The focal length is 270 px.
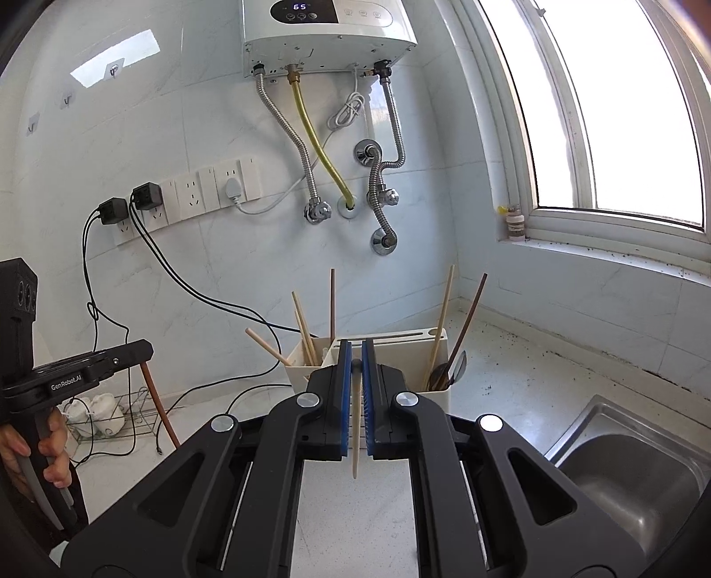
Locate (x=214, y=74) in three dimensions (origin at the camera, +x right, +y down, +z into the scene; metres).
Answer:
(-0.298, -0.442, 0.404)

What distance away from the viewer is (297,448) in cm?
6.5

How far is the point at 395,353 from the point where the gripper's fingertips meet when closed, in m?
0.231

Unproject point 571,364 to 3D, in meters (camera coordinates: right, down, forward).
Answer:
(0.433, 0.167, 0.396)

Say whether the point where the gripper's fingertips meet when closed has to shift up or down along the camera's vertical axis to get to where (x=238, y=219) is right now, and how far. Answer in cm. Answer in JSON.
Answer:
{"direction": "up", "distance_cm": 15.9}

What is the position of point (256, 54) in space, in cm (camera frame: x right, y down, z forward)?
(-17.2, -40.2, 33.8)

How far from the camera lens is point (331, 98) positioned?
50.7 cm

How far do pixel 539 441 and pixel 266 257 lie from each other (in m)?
0.593

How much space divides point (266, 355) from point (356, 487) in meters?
0.369

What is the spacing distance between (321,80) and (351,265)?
1.428 ft

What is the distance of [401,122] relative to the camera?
0.579 meters

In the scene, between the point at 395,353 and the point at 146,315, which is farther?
the point at 146,315

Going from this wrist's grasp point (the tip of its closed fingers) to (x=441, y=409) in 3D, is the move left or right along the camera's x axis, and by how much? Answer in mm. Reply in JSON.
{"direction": "right", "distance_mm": 25}

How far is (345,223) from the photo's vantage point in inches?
23.05

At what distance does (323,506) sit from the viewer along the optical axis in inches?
10.67

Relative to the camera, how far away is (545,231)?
1.598ft

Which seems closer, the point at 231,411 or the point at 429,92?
the point at 231,411

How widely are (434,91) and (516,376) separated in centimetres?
69.5

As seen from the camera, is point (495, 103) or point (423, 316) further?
point (423, 316)

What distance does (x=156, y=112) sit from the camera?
1.248 feet

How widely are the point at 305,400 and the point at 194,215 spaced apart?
51.4cm

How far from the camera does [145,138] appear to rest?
38.7cm

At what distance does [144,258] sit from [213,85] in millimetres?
392

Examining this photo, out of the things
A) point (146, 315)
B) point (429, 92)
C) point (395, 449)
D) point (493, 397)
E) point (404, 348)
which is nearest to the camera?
point (395, 449)

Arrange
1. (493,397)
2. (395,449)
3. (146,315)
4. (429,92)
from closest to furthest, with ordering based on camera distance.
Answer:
(395,449)
(493,397)
(146,315)
(429,92)

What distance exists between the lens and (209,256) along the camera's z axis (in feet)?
1.636

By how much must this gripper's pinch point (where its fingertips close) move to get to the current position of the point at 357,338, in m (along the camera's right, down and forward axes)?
(0.005, 0.043, 0.249)
